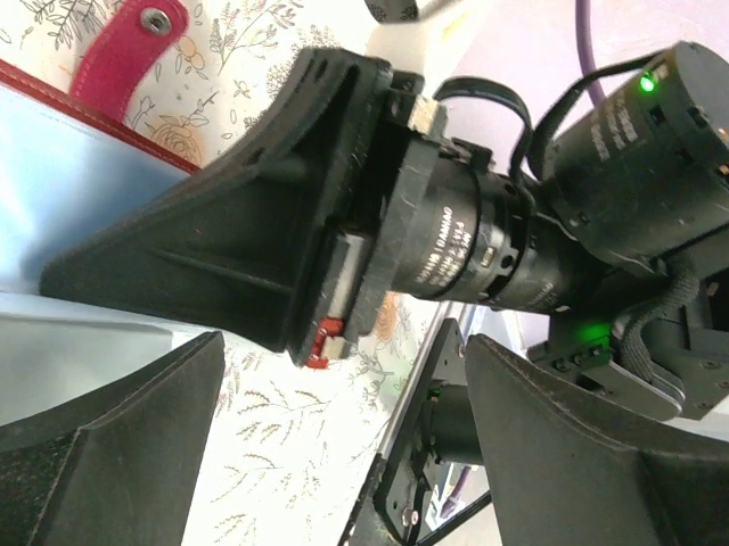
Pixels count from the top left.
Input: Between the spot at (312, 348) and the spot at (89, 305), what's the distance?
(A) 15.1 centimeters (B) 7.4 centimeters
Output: B
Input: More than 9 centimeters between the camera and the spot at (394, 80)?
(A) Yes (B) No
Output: A
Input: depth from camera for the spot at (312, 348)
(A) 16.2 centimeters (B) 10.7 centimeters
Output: A
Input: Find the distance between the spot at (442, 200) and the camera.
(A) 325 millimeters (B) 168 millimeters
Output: B
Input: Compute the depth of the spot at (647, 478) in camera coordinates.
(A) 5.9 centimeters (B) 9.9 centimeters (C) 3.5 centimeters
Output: A
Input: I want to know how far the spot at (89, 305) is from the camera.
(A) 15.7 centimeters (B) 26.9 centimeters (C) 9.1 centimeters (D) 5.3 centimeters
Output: A
